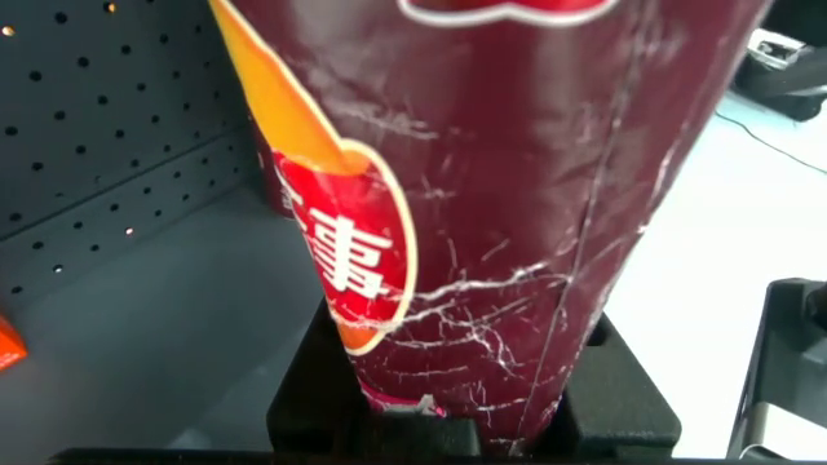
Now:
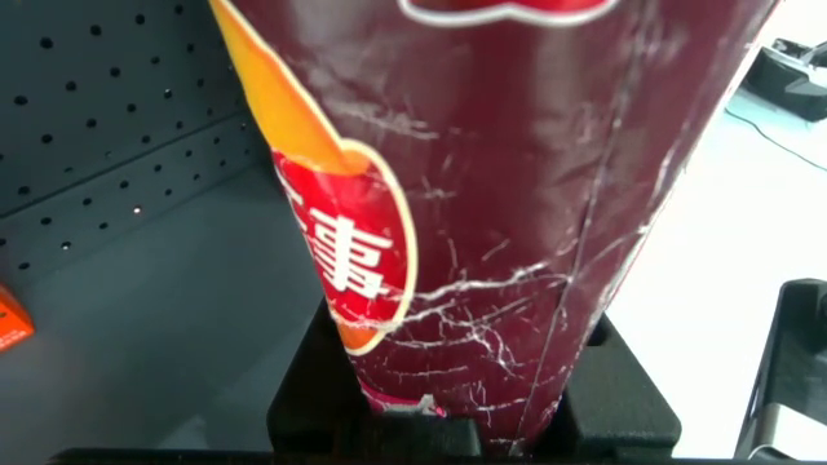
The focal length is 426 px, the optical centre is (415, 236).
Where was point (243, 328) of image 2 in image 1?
[233, 344]
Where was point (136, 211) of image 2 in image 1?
[128, 232]
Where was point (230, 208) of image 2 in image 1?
[220, 227]
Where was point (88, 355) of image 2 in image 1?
[80, 376]
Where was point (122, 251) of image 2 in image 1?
[114, 272]
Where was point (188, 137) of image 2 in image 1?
[176, 159]
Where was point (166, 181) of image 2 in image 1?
[155, 202]
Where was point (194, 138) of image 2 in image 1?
[182, 160]
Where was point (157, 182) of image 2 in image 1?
[146, 204]
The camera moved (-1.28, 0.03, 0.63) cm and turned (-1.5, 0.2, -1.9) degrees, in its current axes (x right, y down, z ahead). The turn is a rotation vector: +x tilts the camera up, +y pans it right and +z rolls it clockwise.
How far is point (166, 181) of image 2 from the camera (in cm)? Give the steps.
Same point in image 1: (155, 202)
Lens distortion: small
With the camera's turn undone = (155, 202) rotated by (1.5, -0.2, 1.9) degrees = (154, 182)
Disparity in x = 154 - 166 = -12 px
Pixels from centre = 154 - 415 = -261 px
Depth = (focal length · move right - pixels from centre · move ahead) / disparity = (426 · (-1.28) - (-261) · 0.63) / (-12) = (-545.28 - (-164.43)) / (-12) = -380.85 / (-12) = 31.7 cm
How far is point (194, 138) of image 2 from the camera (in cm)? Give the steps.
Same point in image 1: (182, 160)
Lens distortion: small
With the camera's turn undone = (182, 160) rotated by (1.5, -0.2, 1.9) degrees = (182, 140)
Disparity in x = 182 - 194 = -12 px
Pixels from centre = 182 - 415 = -233 px
Depth = (focal length · move right - pixels from centre · move ahead) / disparity = (426 · (-1.28) - (-233) · 0.63) / (-12) = (-545.28 - (-146.79)) / (-12) = -398.49 / (-12) = 33.2 cm
